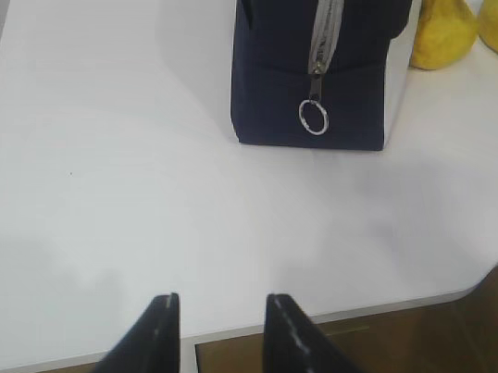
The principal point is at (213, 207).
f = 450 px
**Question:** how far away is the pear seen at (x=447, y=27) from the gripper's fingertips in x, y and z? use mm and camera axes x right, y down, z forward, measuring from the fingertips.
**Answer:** (220, -207, 319)

